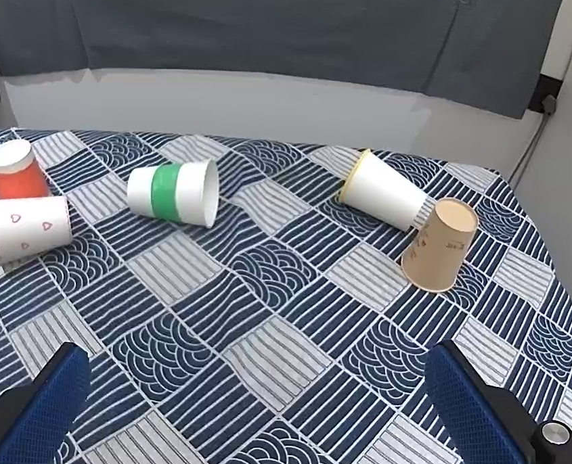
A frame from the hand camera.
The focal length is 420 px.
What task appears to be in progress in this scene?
A gripper appears to be preparing to pick up or arrange the items on the table.
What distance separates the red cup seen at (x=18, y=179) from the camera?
38.7 cm
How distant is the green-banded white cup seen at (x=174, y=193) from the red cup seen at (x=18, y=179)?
18.0 cm
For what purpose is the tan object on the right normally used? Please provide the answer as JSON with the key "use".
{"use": "holding beverages for drinking"}
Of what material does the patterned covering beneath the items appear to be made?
It appears to be made of woven fabric.
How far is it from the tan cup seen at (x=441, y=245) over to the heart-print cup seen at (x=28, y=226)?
41.8 cm
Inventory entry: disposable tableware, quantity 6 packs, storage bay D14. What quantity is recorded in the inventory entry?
6 packs
